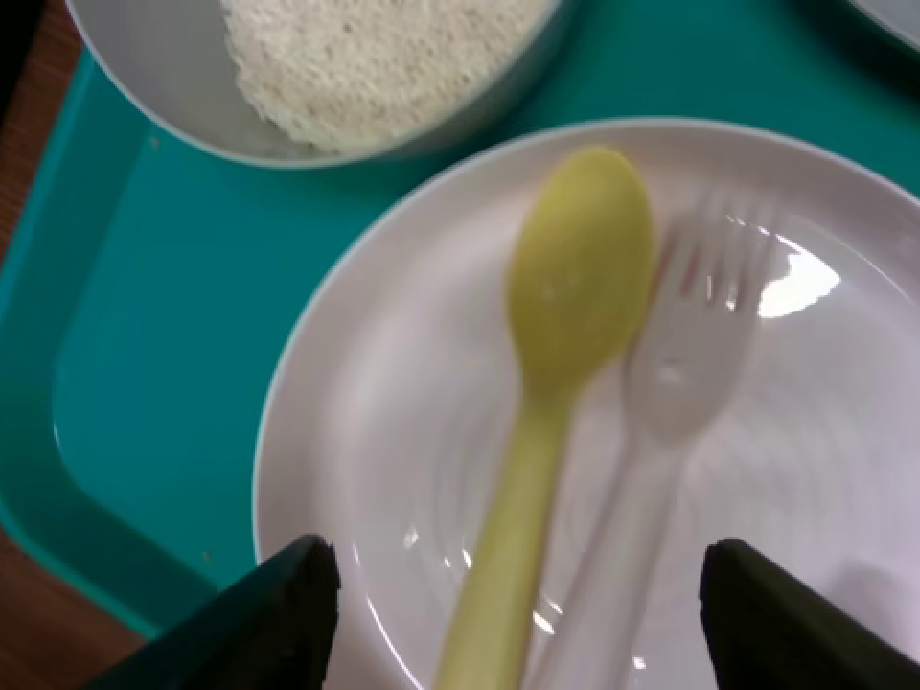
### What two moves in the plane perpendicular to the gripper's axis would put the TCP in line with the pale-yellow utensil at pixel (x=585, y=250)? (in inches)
right 0.6in; up 1.2in

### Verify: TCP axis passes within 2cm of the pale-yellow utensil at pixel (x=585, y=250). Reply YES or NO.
NO

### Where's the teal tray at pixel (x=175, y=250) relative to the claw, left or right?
left

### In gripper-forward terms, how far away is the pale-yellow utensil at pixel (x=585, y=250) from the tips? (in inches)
approximately 2.7in

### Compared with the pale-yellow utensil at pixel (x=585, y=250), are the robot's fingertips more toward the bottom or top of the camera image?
bottom

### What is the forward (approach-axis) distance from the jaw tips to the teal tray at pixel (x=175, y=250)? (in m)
approximately 0.103m

